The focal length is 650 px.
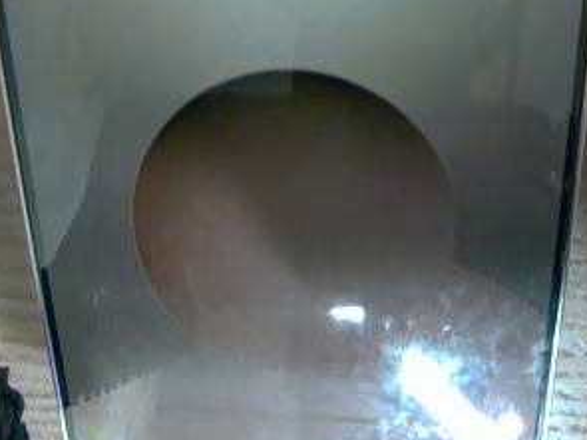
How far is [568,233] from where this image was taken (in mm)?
89

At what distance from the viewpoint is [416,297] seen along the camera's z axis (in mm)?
94

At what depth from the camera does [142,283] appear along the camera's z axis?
9.7 cm

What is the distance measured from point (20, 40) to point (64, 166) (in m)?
0.017

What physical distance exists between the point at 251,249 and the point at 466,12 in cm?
4.4

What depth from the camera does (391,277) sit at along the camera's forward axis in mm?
93

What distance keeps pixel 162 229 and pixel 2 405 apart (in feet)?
0.111

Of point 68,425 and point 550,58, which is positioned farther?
point 68,425

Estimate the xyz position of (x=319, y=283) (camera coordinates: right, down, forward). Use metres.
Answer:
(0.004, 0.009, 0.095)

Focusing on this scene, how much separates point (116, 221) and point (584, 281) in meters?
0.072

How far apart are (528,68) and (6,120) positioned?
75mm

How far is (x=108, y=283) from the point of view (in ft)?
0.320

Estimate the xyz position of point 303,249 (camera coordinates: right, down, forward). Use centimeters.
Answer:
(0.2, 0.4, 9.3)

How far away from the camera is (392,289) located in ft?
0.309

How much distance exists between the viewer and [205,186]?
0.091 metres

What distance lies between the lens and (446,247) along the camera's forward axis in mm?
91

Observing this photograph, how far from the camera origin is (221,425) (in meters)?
0.106

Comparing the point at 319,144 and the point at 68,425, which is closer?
the point at 319,144

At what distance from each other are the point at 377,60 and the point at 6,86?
1.92 inches

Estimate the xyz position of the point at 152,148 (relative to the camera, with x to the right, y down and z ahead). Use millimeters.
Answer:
(-19, -10, 89)

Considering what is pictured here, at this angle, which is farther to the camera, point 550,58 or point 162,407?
point 162,407
